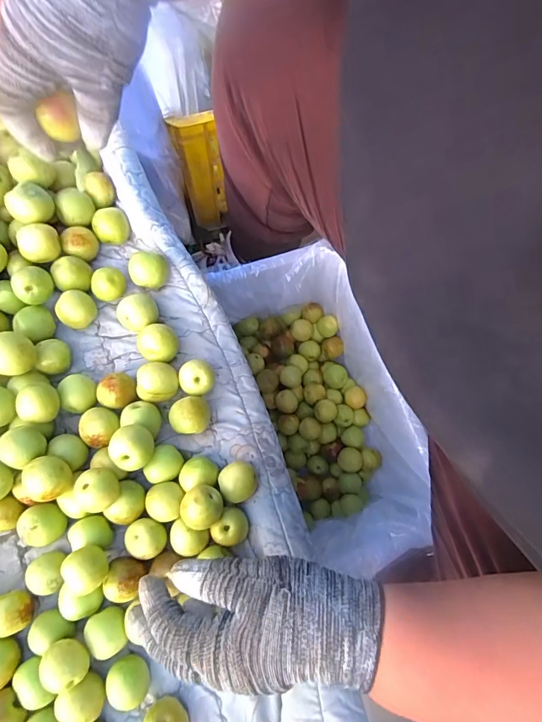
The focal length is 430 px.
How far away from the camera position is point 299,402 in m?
0.687

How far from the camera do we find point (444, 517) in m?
0.420

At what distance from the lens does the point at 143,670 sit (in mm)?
337

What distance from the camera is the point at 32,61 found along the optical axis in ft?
0.943

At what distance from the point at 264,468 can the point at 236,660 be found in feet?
0.582

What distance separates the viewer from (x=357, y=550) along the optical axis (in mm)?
520

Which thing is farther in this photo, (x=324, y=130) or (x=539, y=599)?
(x=324, y=130)

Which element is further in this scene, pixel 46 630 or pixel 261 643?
pixel 46 630

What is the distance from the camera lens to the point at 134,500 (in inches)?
14.36

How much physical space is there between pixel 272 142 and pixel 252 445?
30.5 centimetres

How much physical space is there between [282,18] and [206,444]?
1.243 feet

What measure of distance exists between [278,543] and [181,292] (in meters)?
0.267

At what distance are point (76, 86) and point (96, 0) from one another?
0.050 meters

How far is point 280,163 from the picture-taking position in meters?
0.467

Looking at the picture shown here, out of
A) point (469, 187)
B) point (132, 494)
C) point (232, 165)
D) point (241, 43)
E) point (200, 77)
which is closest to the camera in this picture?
point (469, 187)

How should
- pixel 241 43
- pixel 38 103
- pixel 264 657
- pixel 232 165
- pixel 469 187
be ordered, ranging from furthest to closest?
1. pixel 232 165
2. pixel 241 43
3. pixel 38 103
4. pixel 264 657
5. pixel 469 187

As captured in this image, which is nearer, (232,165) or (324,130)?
(324,130)

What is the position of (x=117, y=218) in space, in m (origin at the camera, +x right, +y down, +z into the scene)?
(-0.161, -0.144, 0.456)

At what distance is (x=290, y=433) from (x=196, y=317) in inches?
11.78

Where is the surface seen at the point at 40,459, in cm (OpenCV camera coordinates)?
(-19.1, 8.3, 34.8)

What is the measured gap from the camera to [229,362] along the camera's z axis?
443 mm

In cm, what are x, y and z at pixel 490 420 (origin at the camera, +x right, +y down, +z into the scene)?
(9.6, 2.7, 18.8)

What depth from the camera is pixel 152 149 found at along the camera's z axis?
0.689 metres
